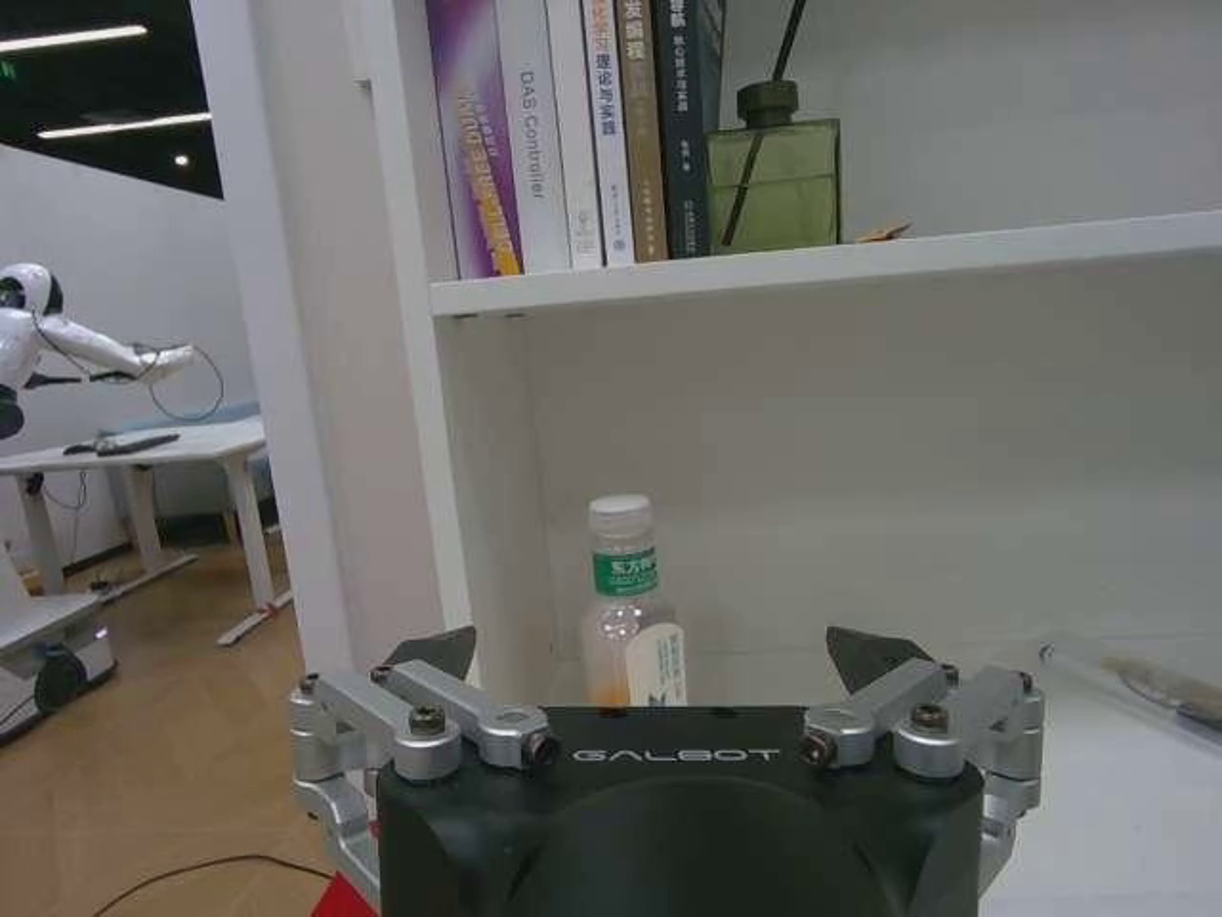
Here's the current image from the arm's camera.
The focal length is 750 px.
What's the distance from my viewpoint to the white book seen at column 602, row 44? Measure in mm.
I'd estimate 440 millimetres.
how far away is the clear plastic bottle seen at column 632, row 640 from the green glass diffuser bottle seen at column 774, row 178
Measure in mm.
That's roughly 318 millimetres.
